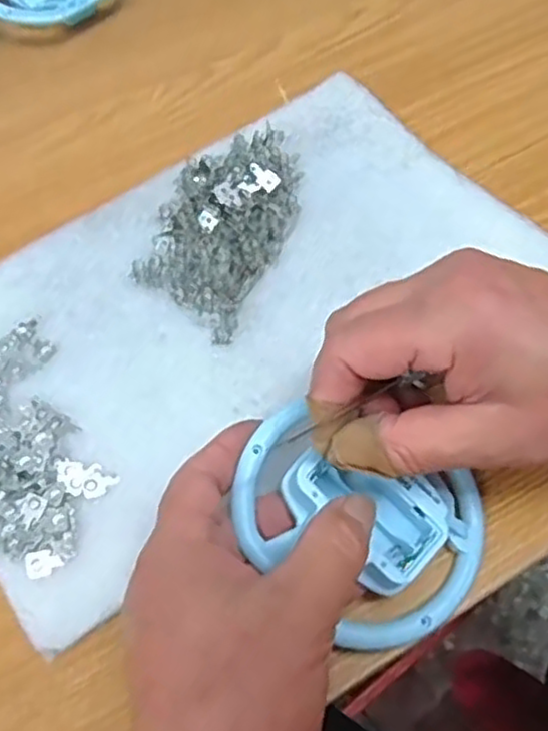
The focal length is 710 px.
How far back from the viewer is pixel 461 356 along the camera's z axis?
0.23 metres

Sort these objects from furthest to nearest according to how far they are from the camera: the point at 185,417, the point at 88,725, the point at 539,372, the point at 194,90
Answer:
the point at 194,90 > the point at 185,417 > the point at 88,725 > the point at 539,372

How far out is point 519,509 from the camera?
1.011ft

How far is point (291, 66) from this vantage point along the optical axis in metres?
0.46

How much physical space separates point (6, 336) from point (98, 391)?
2.25 inches

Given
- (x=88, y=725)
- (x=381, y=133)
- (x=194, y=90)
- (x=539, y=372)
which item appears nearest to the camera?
(x=539, y=372)

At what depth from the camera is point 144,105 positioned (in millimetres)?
451

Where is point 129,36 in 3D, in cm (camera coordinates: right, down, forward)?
(-9.7, -22.1, 48.6)

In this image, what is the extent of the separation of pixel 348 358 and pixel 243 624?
9.3cm

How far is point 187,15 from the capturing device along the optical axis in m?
0.50

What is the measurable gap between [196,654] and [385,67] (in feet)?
1.28

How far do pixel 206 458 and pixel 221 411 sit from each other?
48mm

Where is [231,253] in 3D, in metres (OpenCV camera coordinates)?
(-0.022, -0.057, 0.365)

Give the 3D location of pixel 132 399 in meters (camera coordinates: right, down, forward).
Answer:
(-0.066, 0.016, 0.330)

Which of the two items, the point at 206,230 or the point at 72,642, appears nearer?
the point at 72,642

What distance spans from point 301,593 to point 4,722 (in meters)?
0.14

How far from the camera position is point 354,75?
18.07 inches

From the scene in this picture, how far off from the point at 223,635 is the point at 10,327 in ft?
0.69

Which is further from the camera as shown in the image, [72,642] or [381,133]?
[381,133]

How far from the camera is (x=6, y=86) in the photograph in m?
0.46

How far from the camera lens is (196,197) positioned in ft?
1.26

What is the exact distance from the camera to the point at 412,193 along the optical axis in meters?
0.39
